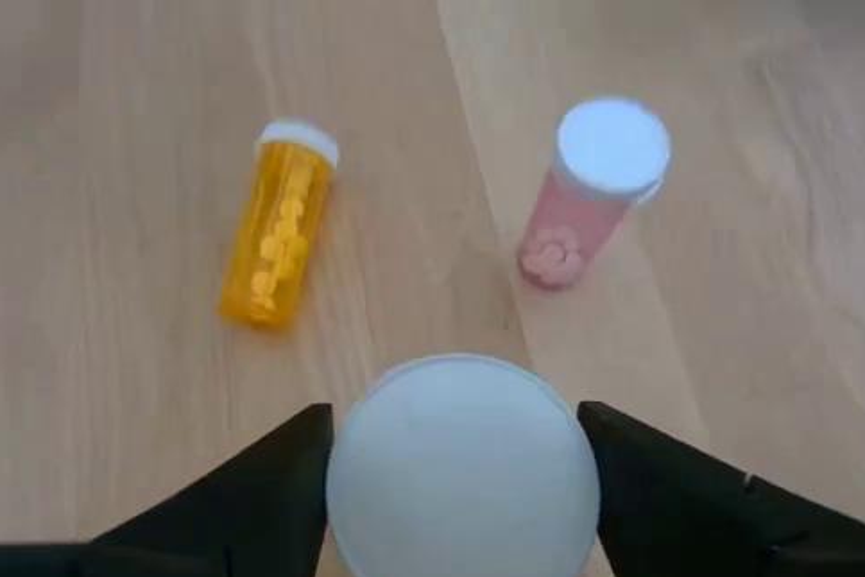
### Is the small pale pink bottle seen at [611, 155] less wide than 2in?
Yes.

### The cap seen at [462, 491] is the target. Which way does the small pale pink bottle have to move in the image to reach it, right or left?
left

